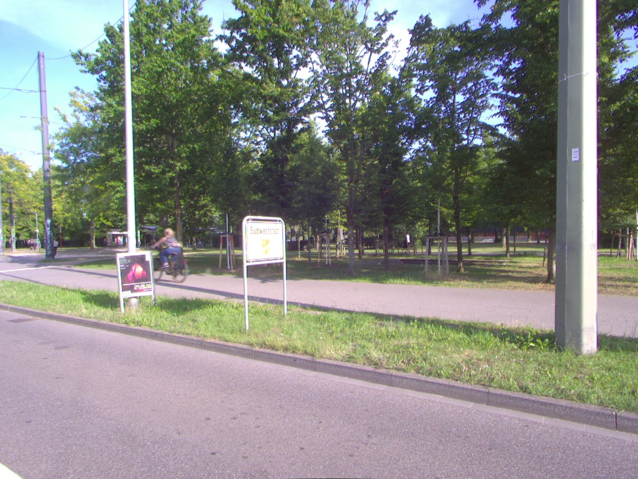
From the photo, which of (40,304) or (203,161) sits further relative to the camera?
(203,161)

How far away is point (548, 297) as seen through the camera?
7869 mm

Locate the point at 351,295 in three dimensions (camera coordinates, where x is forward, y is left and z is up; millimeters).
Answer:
(8946, -740, -1236)

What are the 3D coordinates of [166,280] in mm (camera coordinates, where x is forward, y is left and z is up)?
(12957, 5013, -1293)

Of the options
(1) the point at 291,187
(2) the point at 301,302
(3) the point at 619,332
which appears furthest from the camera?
(1) the point at 291,187

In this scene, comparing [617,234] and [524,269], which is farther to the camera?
[524,269]

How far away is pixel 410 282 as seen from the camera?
1078cm

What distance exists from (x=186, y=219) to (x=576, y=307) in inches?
739

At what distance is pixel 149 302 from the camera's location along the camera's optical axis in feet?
28.3

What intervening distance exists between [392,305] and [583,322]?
3.67 meters

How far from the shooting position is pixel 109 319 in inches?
300

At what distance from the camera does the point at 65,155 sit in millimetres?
20890

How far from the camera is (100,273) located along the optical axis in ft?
52.7

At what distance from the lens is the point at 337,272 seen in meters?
14.7

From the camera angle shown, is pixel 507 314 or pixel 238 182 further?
pixel 238 182

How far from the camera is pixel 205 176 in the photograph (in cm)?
1750

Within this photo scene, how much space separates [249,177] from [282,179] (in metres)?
2.56

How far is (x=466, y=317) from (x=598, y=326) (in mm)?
2246

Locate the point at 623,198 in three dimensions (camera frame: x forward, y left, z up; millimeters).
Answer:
(8131, -6449, 833)

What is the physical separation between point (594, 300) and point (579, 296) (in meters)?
0.15

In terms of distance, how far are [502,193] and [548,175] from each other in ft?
6.36

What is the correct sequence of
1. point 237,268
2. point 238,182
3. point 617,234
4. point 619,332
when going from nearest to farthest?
point 619,332
point 617,234
point 238,182
point 237,268

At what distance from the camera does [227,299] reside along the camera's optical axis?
9.13m
